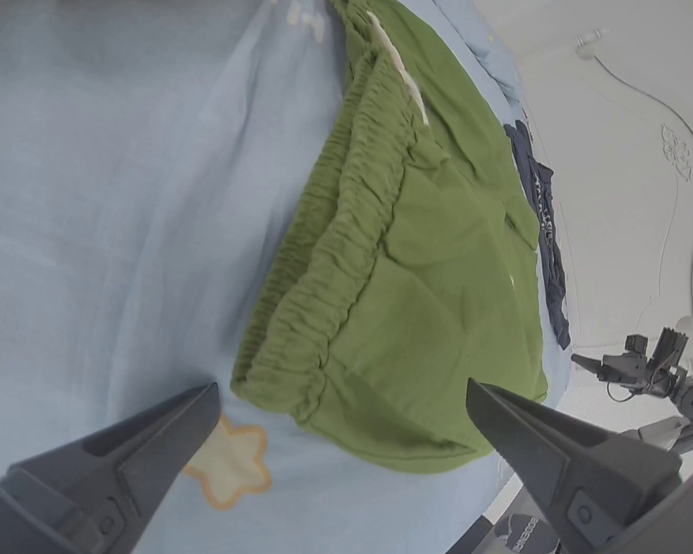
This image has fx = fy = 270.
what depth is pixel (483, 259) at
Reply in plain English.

Approximately 5.0 inches.

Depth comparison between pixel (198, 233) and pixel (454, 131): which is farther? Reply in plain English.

Looks like pixel (454, 131).

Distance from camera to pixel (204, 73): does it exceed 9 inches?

no

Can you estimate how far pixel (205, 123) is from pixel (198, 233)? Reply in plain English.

Approximately 1.8 inches.

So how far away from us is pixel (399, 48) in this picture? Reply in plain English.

It's about 6.0 inches away.

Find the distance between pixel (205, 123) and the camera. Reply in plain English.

3.6 inches from the camera.

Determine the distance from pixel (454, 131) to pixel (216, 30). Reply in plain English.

About 7.7 inches, straight-line.

